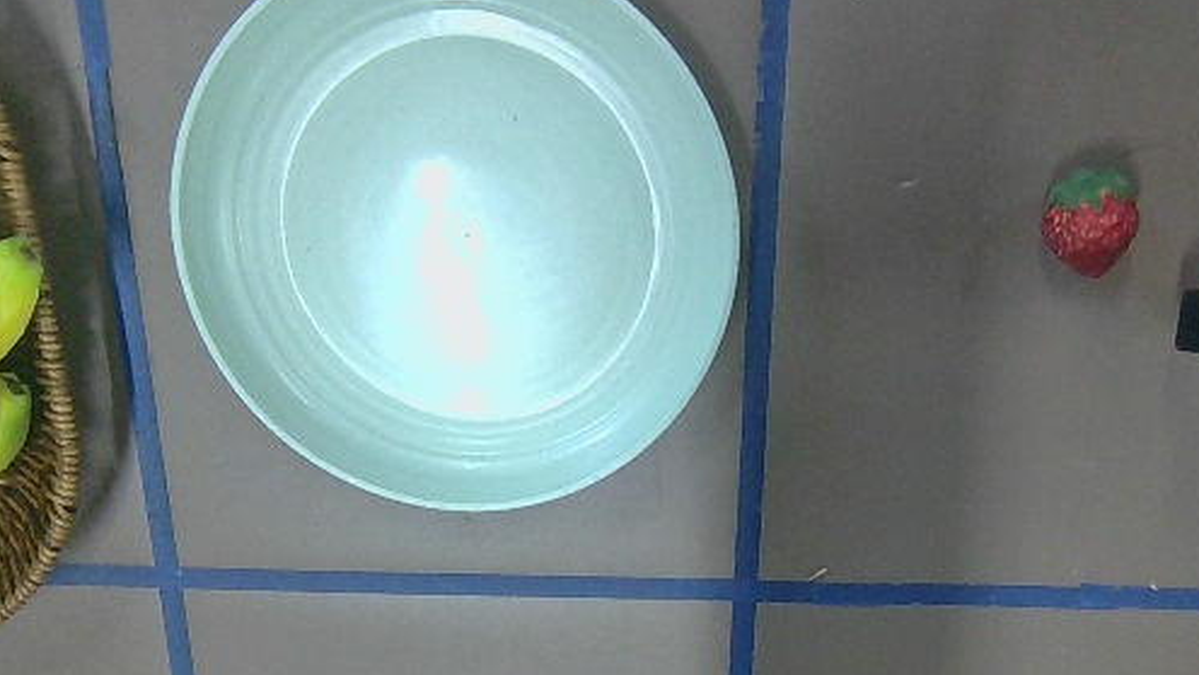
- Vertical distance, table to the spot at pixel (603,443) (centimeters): 2.1
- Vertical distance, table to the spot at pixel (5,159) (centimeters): 3.8
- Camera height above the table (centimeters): 42.2
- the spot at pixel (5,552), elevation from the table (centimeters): 2.7
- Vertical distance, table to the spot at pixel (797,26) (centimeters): 0.0
